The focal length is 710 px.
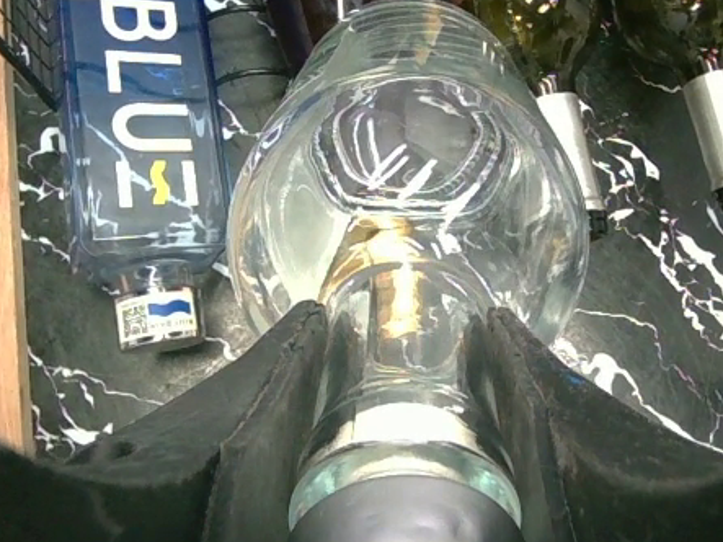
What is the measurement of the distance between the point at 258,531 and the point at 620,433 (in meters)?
0.042

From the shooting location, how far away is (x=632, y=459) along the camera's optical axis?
69mm

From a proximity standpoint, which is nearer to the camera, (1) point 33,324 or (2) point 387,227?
(2) point 387,227

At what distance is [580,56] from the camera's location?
0.323 meters

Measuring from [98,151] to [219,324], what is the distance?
0.107m

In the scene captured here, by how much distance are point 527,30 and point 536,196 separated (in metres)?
0.182

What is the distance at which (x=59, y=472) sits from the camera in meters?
0.043

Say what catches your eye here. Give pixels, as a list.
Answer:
- clear wine bottle (407,178)

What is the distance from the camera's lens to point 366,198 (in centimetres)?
15.5

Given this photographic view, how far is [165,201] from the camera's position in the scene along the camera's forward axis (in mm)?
279

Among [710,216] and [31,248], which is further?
[710,216]

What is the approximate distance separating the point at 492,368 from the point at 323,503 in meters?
0.042

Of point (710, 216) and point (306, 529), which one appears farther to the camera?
point (710, 216)

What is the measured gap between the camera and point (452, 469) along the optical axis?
94 mm

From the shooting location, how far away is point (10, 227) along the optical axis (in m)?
0.336

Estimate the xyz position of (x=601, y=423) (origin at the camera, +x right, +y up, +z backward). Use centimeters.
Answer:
(2.9, -1.8, -8.3)

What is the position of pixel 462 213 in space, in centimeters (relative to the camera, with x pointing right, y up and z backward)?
(2.2, 1.3, -15.4)

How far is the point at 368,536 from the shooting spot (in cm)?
8.2
